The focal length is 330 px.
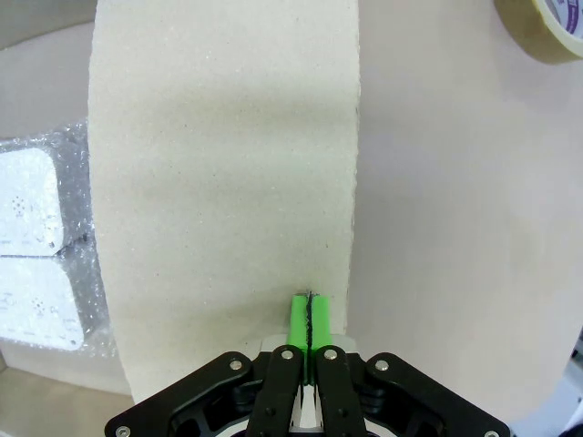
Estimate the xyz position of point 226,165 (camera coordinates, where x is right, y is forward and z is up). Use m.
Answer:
(-0.026, 0.128, 0.024)

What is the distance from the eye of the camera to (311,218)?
135mm

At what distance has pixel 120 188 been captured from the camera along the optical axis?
127mm

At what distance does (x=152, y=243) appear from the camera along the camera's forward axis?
0.134m

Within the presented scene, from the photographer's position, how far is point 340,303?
0.146m

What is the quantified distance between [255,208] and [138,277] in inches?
2.48

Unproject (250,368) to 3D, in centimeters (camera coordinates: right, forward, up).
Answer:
(-1.3, 9.6, -4.5)

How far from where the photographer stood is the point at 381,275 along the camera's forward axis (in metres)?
0.254

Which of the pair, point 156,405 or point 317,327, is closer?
point 156,405

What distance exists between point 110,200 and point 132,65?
0.059m

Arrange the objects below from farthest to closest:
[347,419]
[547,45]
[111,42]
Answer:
[547,45], [111,42], [347,419]

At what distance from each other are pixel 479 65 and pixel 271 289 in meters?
0.240

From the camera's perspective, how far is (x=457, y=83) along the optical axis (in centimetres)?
22.1

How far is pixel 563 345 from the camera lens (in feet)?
0.969

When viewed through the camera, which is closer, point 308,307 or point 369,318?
point 308,307

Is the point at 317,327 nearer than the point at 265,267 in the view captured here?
Yes

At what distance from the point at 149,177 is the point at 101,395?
0.892 feet

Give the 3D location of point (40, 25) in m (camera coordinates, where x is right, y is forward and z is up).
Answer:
(-0.220, 0.185, 0.175)

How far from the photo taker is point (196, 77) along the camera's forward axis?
118 millimetres

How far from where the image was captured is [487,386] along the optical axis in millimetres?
296

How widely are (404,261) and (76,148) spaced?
275 millimetres

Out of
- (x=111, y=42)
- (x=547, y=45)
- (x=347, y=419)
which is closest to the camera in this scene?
(x=347, y=419)

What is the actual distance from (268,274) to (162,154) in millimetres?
67
